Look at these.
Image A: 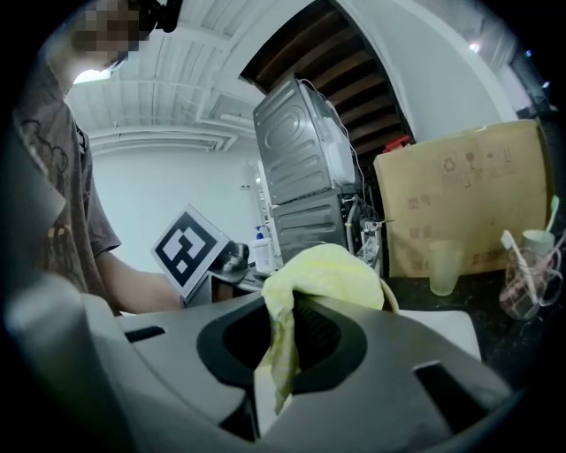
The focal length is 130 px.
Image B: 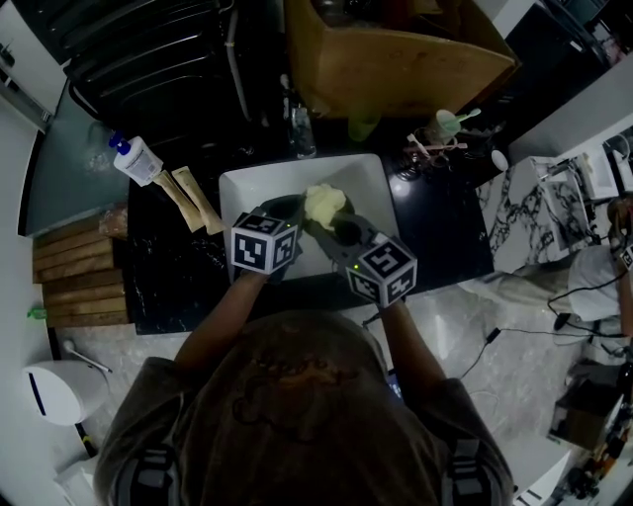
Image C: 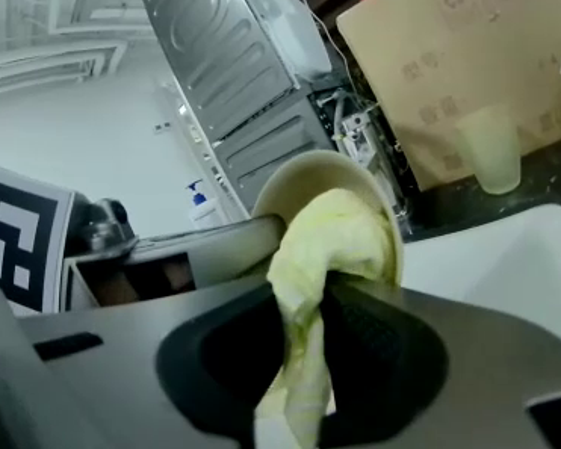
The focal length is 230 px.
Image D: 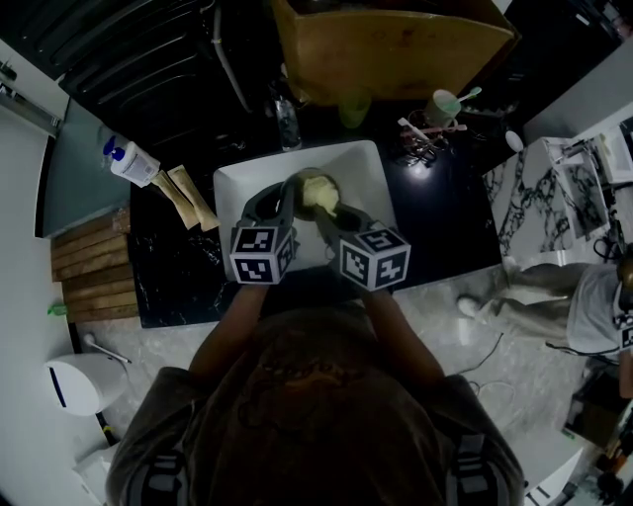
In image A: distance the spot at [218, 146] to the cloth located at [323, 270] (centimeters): 258
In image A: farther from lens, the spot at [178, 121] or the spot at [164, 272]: spot at [178, 121]
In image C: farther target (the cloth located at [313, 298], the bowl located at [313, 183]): bowl
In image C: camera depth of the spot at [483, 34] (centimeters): 16
